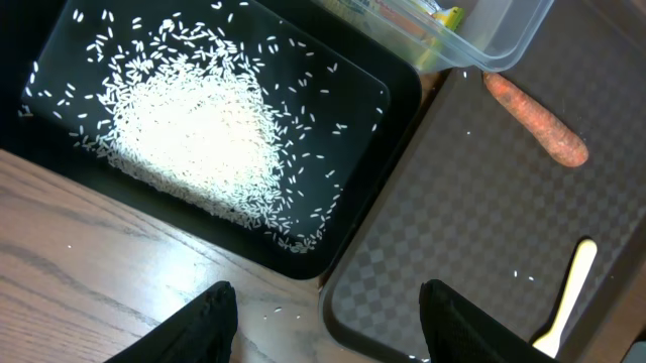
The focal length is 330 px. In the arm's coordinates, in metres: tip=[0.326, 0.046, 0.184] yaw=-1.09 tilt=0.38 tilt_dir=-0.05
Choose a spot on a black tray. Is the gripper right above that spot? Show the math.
Black tray: pixel (30, 136)
Where the gripper would land: (279, 192)
Offset right in the image ≈ -0.179 m
Offset up in the image ≈ 0.047 m
Image right, in the arm's axes = (cos(yaw), sin(yaw)) = (cos(-1.09), sin(-1.09)) = (0.462, -0.887)
Image up, in the arm's axes = (-sin(yaw), cos(yaw)) = (0.887, 0.462)
Move = offset right * image right + offset up * image up = -0.179 * (0.462, -0.887) + 0.047 * (0.887, 0.462) = (-0.041, 0.180) m
Goal = tip + move = (0.326, 0.046) + (-0.041, 0.180) = (0.285, 0.226) m
Length of the move = sqrt((-0.041)^2 + 0.180^2) = 0.185 m
Lined up (within 0.02 m)? 0.185 >= 0.02, so no
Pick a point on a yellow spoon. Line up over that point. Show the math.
Yellow spoon: pixel (548, 343)
Where the gripper would land: (279, 192)
Offset right in the image ≈ 0.282 m
Offset up in the image ≈ -0.170 m
Image right, in the arm's axes = (cos(yaw), sin(yaw)) = (cos(-1.09), sin(-1.09)) = (0.462, -0.887)
Image up, in the arm's axes = (-sin(yaw), cos(yaw)) = (0.887, 0.462)
Move = offset right * image right + offset up * image up = 0.282 * (0.462, -0.887) + (-0.170) * (0.887, 0.462) = (-0.021, -0.329) m
Goal = tip + move = (0.326, 0.046) + (-0.021, -0.329) = (0.305, -0.283) m
Length of the move = sqrt((-0.021)^2 + (-0.329)^2) = 0.330 m
Lined up before the move (within 0.02 m)? 0.330 >= 0.02, so no
